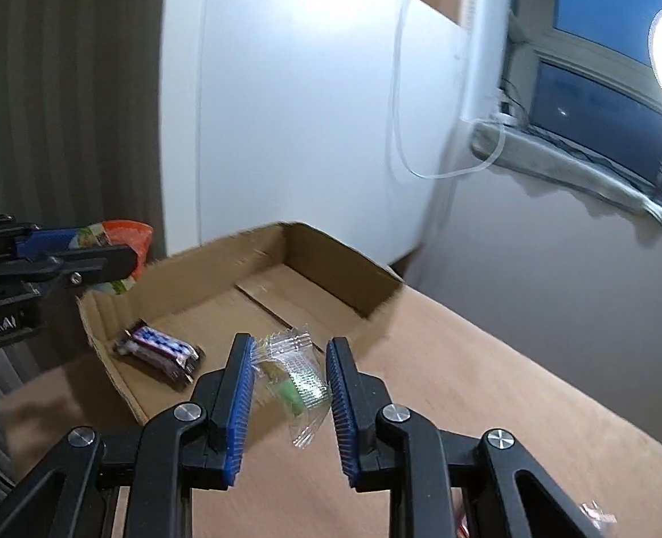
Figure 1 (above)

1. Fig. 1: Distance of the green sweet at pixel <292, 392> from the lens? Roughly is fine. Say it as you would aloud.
One hundred ten millimetres
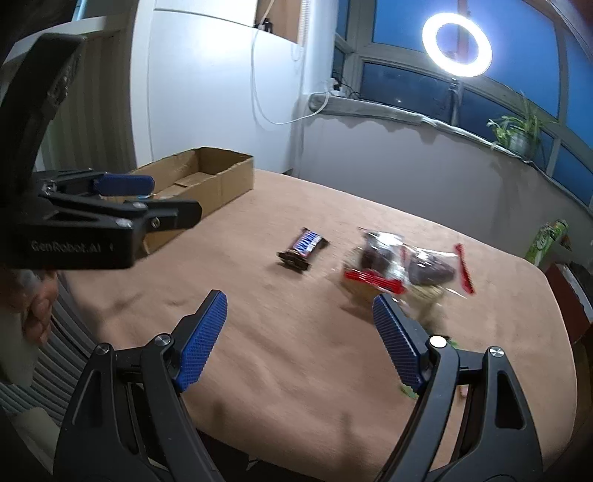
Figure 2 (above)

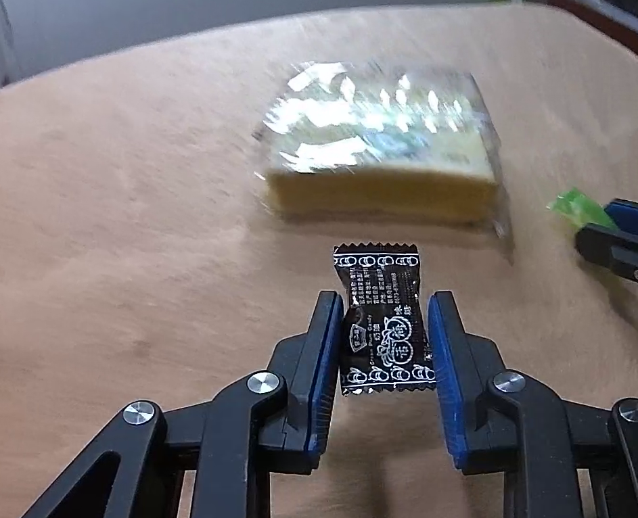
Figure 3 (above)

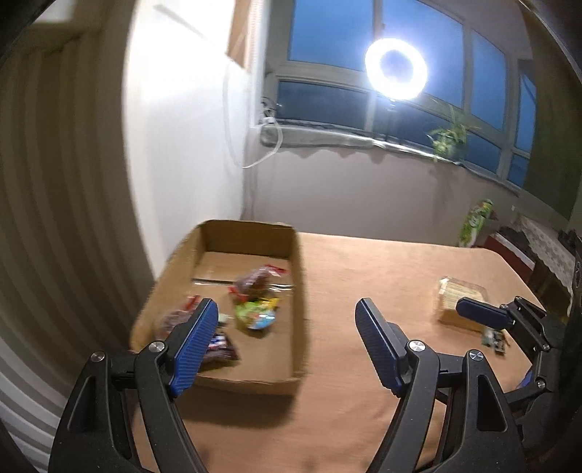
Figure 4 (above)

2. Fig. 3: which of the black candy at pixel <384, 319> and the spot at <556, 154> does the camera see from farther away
The spot at <556, 154>
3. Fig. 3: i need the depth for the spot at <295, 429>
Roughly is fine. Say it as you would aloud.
Seventy-six millimetres
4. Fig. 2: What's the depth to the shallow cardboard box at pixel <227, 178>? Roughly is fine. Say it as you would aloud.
Three hundred forty-four millimetres
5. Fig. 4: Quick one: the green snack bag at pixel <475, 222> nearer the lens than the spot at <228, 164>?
No
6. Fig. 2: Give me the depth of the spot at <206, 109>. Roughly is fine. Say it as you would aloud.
Four hundred forty-two millimetres
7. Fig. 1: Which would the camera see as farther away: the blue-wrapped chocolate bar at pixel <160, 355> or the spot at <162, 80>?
The blue-wrapped chocolate bar at pixel <160, 355>
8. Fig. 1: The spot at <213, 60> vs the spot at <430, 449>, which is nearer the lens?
The spot at <430, 449>
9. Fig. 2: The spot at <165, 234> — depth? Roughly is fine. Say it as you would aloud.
Two hundred sixty-seven millimetres
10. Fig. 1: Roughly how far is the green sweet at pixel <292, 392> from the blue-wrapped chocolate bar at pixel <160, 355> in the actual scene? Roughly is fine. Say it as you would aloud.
One hundred ninety-one millimetres
